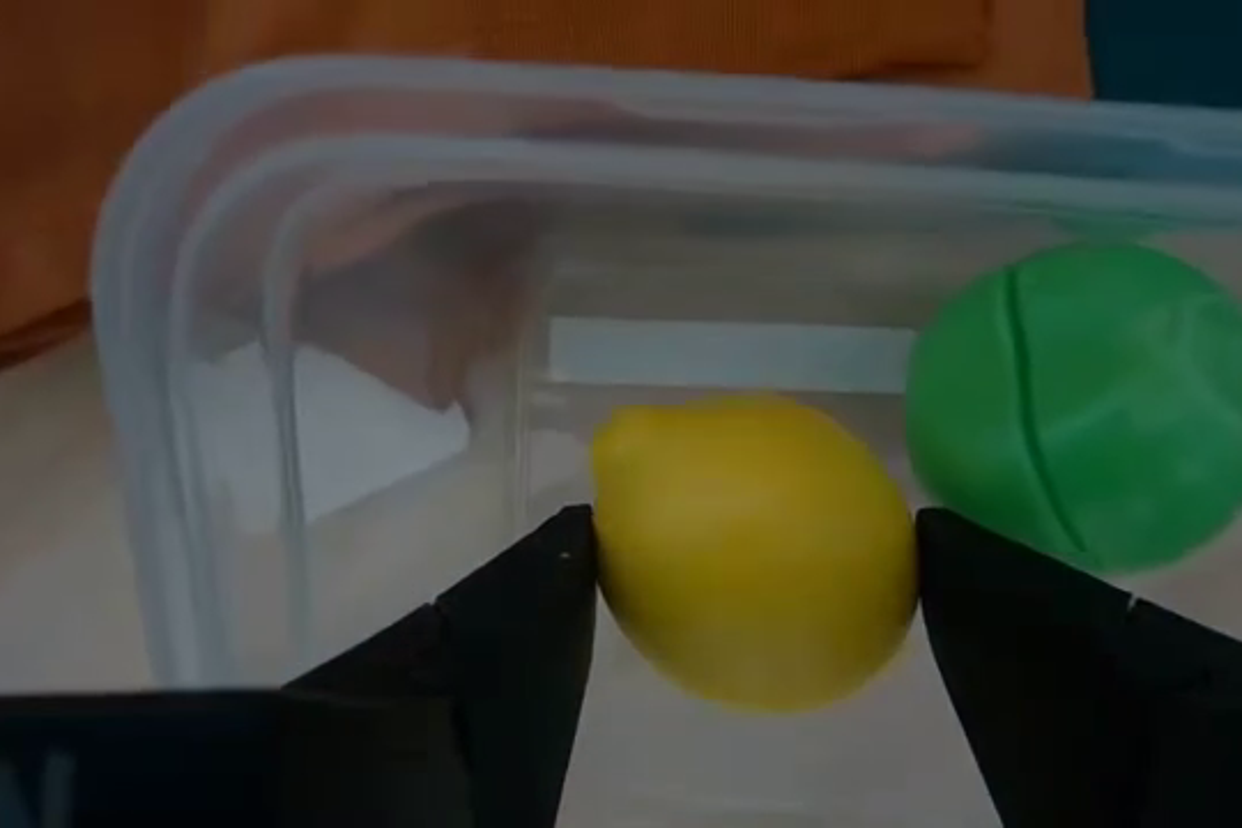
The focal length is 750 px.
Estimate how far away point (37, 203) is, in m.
0.11
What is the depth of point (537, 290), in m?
0.14
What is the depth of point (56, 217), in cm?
11.5
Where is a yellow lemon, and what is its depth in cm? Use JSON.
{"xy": [750, 548], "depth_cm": 9.5}
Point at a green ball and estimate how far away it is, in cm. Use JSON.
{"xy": [1093, 438], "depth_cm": 10.1}
